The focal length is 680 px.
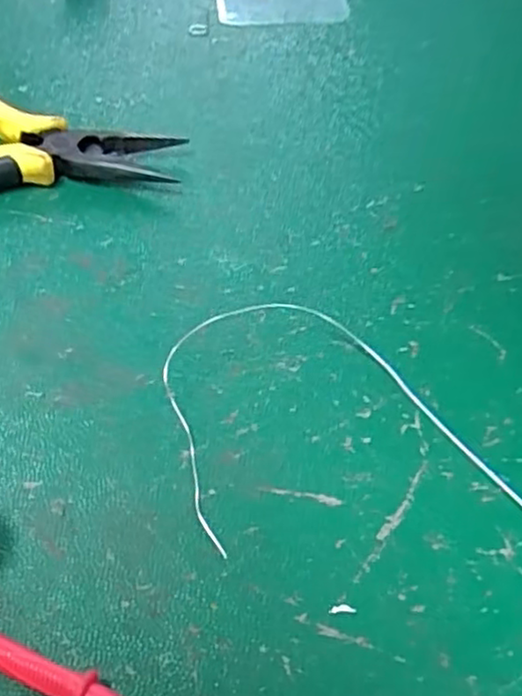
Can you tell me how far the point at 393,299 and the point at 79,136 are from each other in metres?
0.160

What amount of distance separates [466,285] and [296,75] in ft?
0.514

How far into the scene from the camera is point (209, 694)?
0.623 feet

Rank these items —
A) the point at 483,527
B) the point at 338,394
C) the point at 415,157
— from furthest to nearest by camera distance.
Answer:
1. the point at 415,157
2. the point at 338,394
3. the point at 483,527

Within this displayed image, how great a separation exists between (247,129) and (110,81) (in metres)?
0.081

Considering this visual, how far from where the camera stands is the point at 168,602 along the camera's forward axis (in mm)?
206

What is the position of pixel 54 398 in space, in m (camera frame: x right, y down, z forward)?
(-0.079, 0.020, 0.250)

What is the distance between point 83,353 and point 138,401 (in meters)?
0.032

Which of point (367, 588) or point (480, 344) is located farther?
point (480, 344)

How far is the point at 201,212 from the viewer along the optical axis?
0.320 m

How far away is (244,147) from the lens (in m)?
0.350

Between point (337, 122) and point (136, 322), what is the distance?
6.08 inches

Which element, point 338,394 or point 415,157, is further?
point 415,157

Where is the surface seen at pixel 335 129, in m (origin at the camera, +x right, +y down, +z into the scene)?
(0.032, -0.100, 0.361)

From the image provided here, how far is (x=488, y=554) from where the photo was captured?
0.748ft

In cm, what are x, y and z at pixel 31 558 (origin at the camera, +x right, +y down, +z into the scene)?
(-7.8, 7.1, 21.1)

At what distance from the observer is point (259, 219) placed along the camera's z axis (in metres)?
0.320

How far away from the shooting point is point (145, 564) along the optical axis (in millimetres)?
213

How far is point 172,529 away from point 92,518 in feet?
0.093

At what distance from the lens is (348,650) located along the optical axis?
0.667 feet

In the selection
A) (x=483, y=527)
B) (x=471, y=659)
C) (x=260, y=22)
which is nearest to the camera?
(x=471, y=659)

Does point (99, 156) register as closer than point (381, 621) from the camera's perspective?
No

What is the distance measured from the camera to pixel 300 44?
40.3 centimetres
